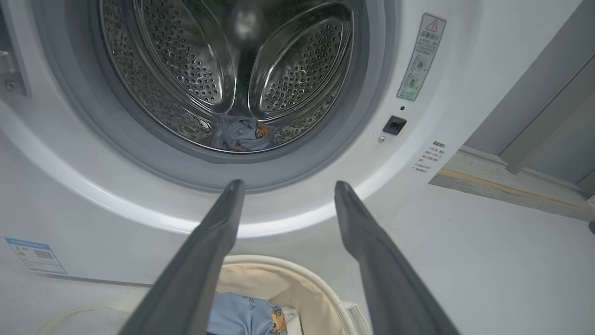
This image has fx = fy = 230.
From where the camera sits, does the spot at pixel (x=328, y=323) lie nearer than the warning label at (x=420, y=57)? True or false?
False.
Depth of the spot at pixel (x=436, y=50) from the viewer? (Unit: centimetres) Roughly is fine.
Roughly 23 centimetres from the viewpoint.
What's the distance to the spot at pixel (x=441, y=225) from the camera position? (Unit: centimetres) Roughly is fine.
It's 98 centimetres away.
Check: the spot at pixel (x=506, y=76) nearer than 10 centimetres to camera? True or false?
False.
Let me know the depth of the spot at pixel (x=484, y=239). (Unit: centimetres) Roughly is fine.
Its depth is about 99 centimetres.
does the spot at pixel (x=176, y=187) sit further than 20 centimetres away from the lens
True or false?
True.
